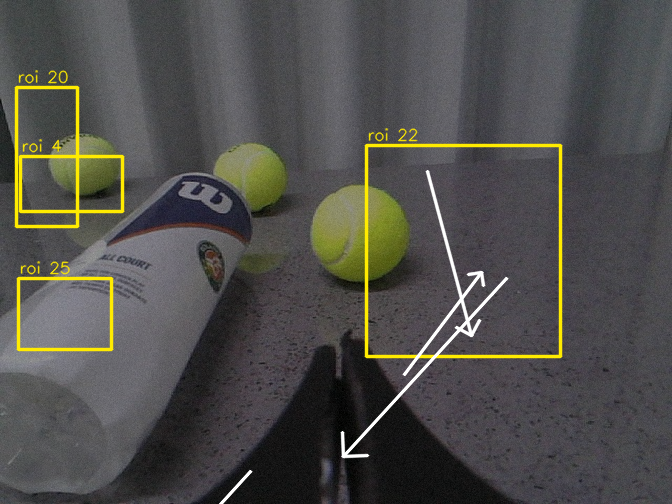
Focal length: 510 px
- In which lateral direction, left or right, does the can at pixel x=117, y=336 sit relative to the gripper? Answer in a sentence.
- I'm going with left.
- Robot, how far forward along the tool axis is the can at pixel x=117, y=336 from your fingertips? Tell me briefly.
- 0.071 m or so.
